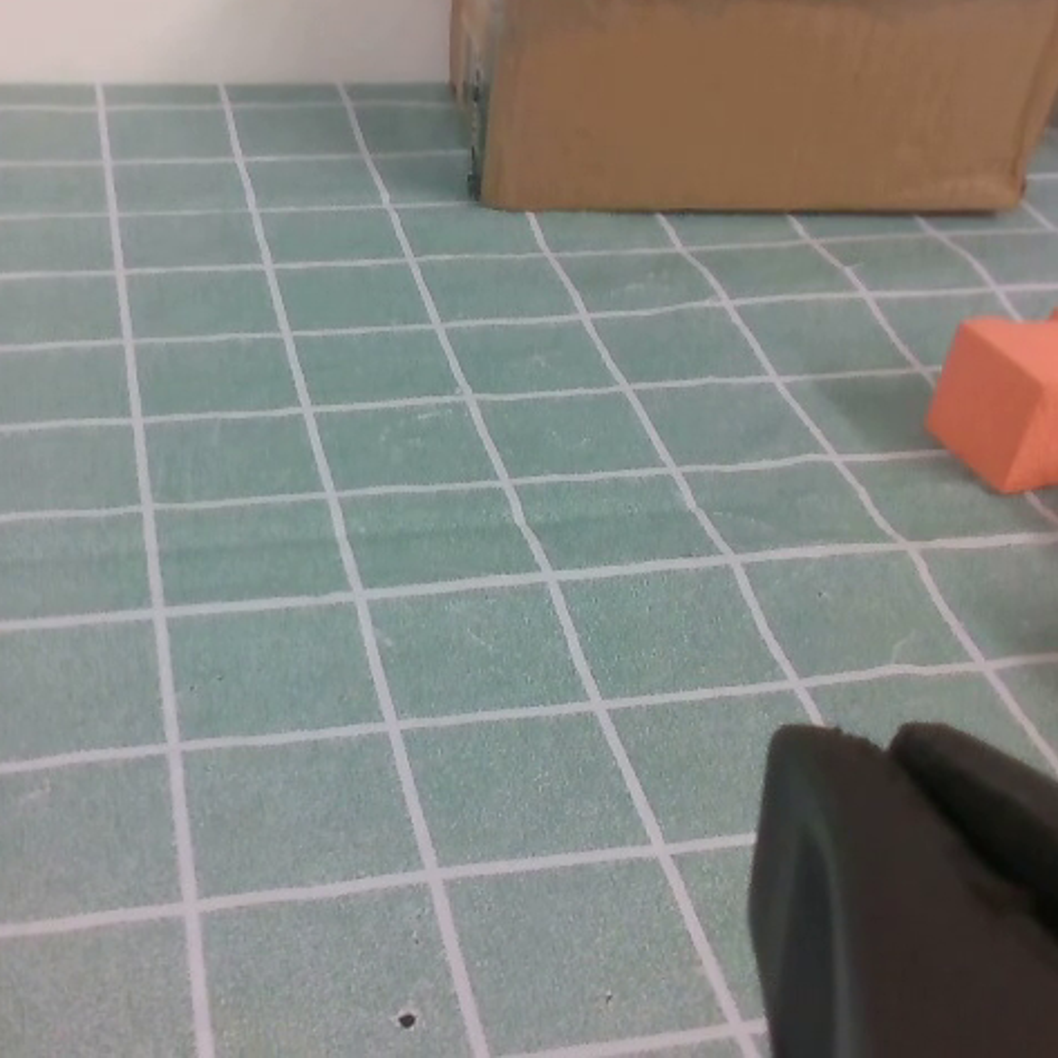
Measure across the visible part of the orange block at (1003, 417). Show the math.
Actual span ~ 4.6 cm
Edges: (1003, 320), (1003, 490)
Span in pixels = 490 - 320 = 170 px
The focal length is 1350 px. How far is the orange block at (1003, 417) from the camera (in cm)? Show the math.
Distance from the camera = focal length * actual span / span in pixels = 1350 * 4.6 / 170 = 36.5 cm
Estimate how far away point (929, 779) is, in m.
0.099
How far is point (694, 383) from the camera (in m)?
0.411
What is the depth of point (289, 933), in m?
0.261
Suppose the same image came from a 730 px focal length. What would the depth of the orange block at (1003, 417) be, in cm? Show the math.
Distance from the camera = focal length * actual span / span in pixels = 730 * 4.6 / 170 = 19.8 cm
